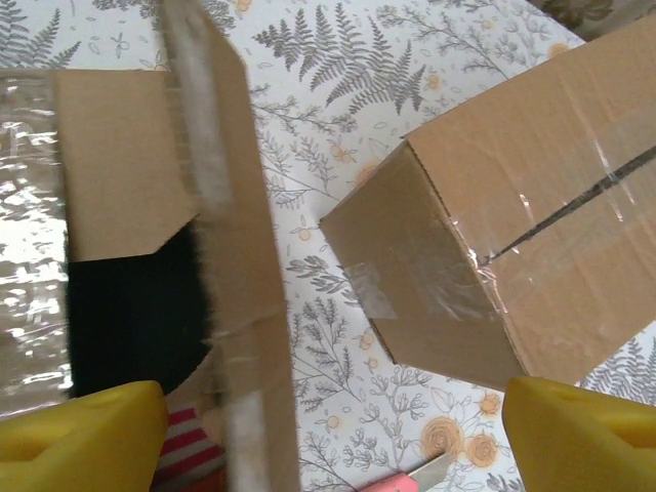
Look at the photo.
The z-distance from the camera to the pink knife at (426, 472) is 323 mm.
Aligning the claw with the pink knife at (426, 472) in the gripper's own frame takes 78 mm right and 232 mm down.
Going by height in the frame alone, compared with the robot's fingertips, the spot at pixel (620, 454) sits lower.
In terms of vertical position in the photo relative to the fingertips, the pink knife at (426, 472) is further down.
